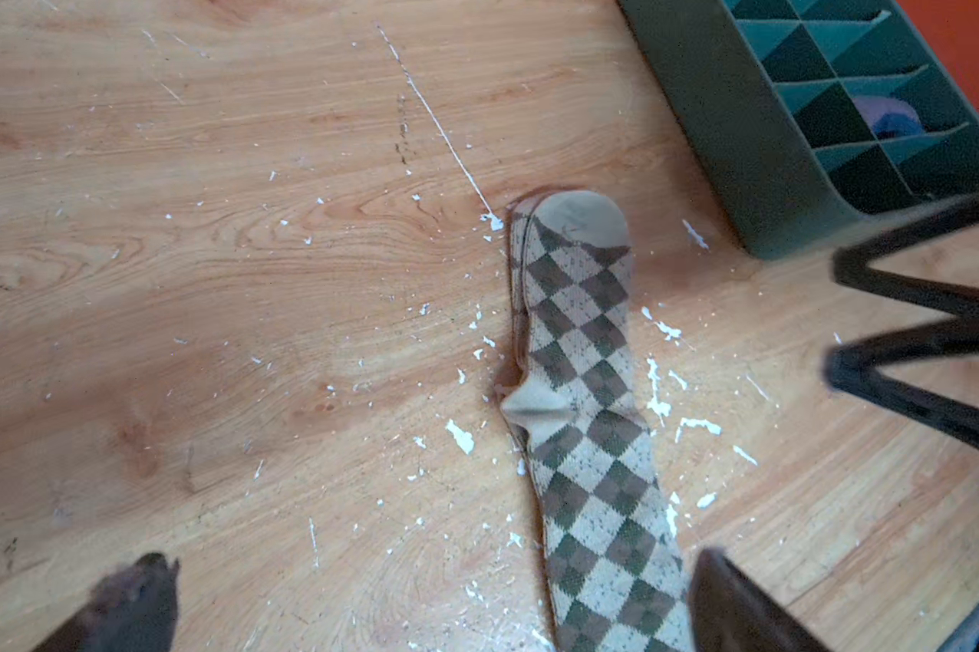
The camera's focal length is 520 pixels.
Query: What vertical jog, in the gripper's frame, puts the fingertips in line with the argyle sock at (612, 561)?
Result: Down by 6.6 inches.
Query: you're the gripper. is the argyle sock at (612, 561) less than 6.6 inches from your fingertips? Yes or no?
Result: No.
